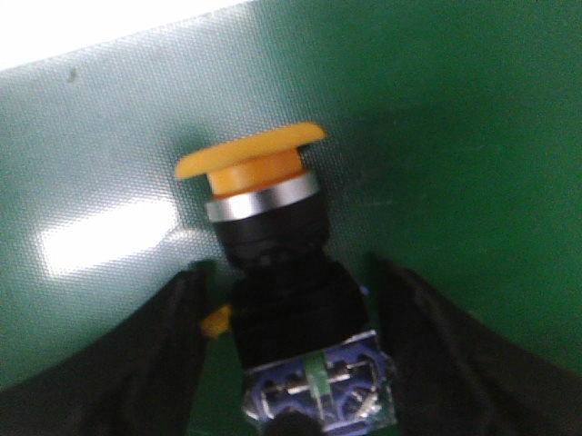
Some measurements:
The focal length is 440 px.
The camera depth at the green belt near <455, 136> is 138 millimetres.
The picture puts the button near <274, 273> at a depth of 111 millimetres.
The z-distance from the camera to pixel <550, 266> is 142 millimetres.
